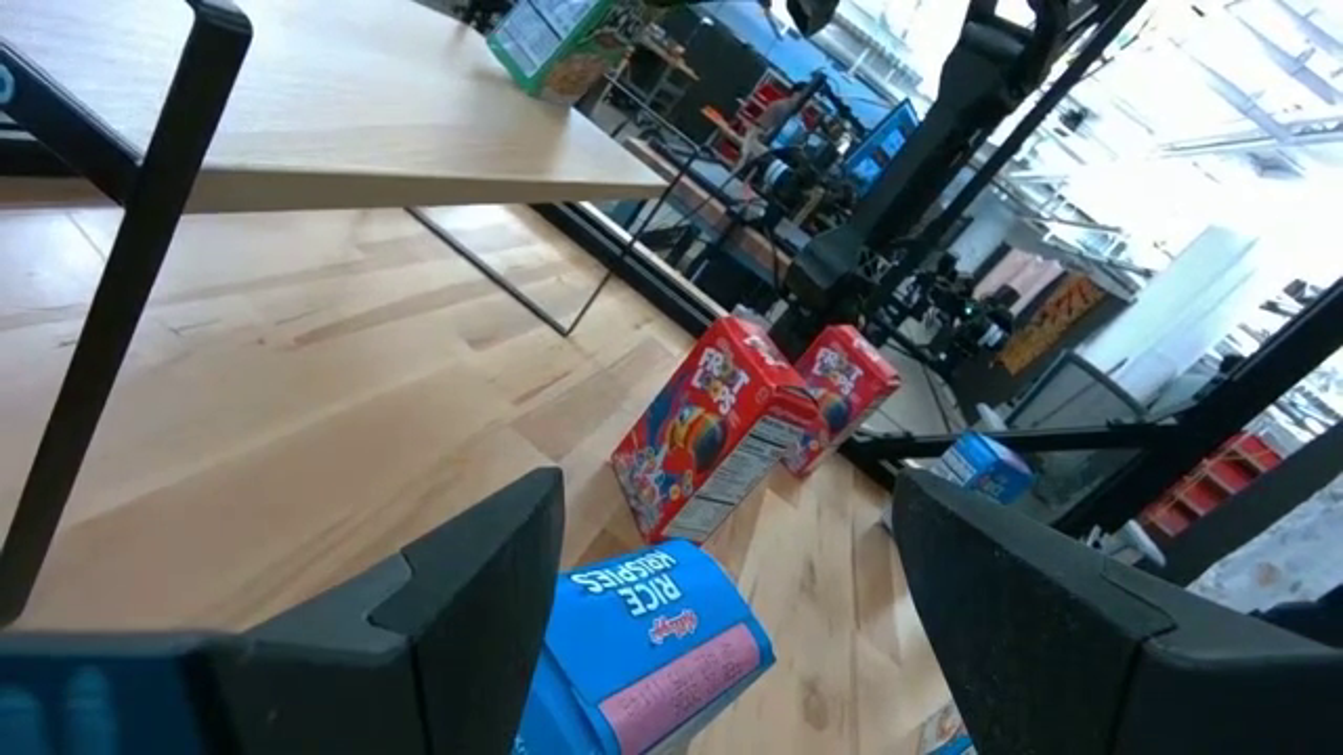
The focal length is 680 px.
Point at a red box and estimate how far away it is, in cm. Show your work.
Position in the image: (716, 430)
Edges: (634, 511), (781, 355)
Apparent size = sqrt((781 - 634)**2 + (511 - 355)**2) = 214 px
True size ~ 12.8 cm
Distance from the camera = focal length * true size / apparent size = 680 * 12.8 / 214 = 40.7 cm
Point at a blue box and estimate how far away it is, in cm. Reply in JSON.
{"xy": [981, 464], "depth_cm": 60.0}
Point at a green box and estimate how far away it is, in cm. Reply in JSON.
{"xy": [561, 40], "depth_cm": 41.4}
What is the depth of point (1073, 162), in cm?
413.8
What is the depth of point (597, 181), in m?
0.358
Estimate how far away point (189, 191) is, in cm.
13.5
